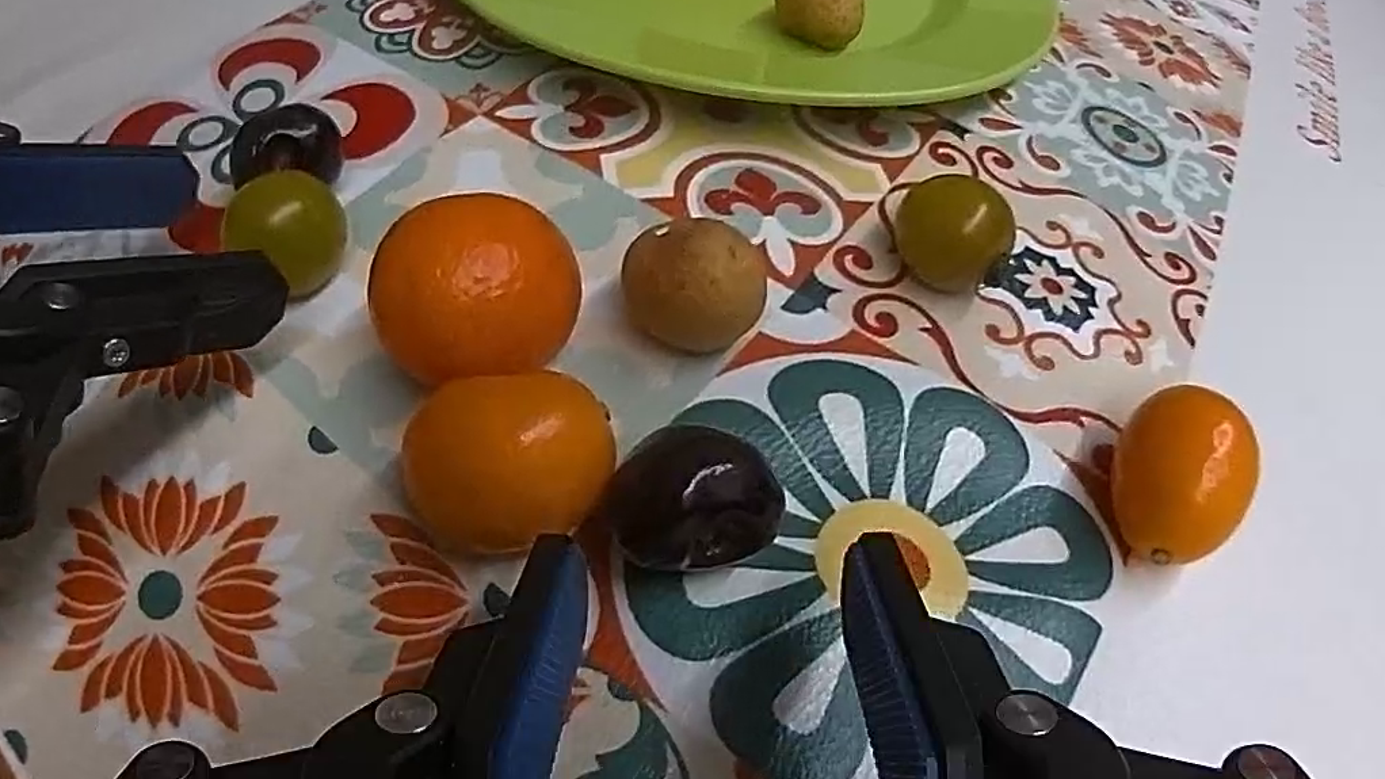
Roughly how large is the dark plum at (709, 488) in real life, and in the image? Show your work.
Real size ~ 2.7 cm
Opposite edges: (632, 566), (752, 446)
Apparent size = sqrt((752 - 632)**2 + (566 - 446)**2) = 170 px
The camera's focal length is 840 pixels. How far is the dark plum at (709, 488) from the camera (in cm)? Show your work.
Distance = focal length * real size / apparent size = 840 * 2.7 / 170 = 13.3 cm
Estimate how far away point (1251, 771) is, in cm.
6.4
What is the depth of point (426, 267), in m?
0.139
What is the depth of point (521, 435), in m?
0.126
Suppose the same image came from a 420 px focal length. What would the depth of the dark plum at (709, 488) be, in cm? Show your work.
Distance = focal length * real size / apparent size = 420 * 2.7 / 170 = 6.7 cm
